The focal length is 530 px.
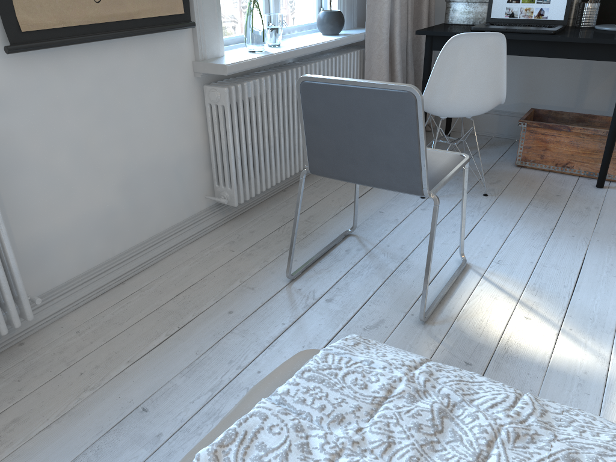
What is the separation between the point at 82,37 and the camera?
5.70 feet

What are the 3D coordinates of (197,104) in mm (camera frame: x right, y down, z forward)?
(-479, -589, 2313)

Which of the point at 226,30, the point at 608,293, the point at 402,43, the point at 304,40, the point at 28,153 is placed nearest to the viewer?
the point at 28,153

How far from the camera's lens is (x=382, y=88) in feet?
5.06

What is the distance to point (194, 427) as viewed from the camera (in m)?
1.44

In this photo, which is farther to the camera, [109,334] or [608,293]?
[608,293]

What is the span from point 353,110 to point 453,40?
1045 mm

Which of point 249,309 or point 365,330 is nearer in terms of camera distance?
point 365,330

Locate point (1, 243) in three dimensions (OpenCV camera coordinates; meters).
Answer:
(-0.92, 0.01, 1.59)

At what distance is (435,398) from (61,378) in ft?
4.31

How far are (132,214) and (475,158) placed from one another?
85.7 inches

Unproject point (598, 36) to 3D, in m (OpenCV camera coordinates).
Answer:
(1.44, -1.01, 2.64)

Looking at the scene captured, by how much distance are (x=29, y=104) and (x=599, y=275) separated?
214 cm

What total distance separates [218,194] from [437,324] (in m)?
1.21

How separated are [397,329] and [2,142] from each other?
1.39 meters

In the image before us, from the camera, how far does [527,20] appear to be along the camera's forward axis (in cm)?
306

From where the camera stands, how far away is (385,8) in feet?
10.0

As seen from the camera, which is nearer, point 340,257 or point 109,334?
point 109,334

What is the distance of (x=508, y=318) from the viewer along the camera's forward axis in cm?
185

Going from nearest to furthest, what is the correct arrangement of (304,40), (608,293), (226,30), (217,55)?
(608,293) → (217,55) → (226,30) → (304,40)

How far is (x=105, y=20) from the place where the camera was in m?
1.80

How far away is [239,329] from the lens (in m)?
1.82

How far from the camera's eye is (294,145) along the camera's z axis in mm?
2799
